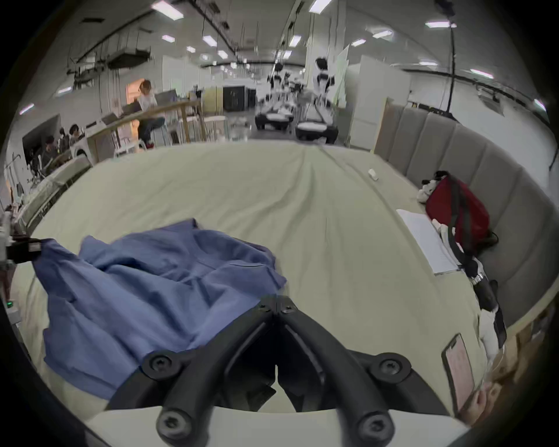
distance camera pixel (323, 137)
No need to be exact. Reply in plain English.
Maybe 240 cm.
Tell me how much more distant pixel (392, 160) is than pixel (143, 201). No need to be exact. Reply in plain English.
I'd say 35 cm.
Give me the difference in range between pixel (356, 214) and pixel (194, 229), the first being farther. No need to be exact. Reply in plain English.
Something like 9 cm.
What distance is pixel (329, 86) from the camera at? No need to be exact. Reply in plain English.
Roughly 195 cm.
